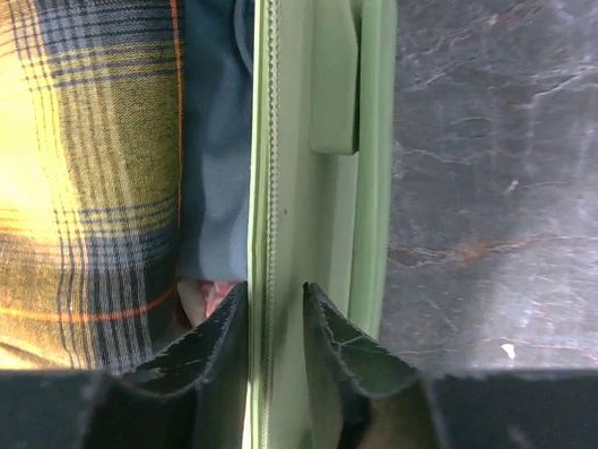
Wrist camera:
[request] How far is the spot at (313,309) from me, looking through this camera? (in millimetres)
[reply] That's 116 millimetres.
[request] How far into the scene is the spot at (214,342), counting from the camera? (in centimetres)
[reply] Approximately 9.2 centimetres.
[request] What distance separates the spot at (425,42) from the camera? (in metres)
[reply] 0.201 metres.
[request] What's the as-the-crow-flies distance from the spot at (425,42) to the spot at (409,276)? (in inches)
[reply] roughly 4.5 inches
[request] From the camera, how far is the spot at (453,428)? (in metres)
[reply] It's about 0.032 metres away.
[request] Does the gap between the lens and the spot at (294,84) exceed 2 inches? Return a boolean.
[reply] true
